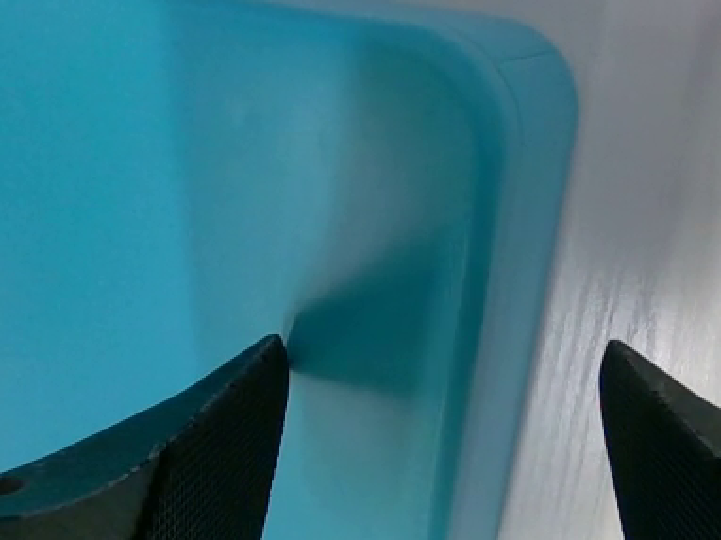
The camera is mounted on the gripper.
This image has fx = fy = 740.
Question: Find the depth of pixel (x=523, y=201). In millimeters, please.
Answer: Around 142mm.

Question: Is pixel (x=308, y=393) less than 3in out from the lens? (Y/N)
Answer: N.

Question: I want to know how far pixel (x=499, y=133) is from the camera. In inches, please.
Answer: Around 4.9in.

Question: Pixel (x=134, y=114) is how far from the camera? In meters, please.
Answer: Around 0.152m.

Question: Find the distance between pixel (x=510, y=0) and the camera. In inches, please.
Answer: Around 6.8in.

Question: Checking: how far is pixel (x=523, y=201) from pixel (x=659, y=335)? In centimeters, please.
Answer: Around 6.7cm.

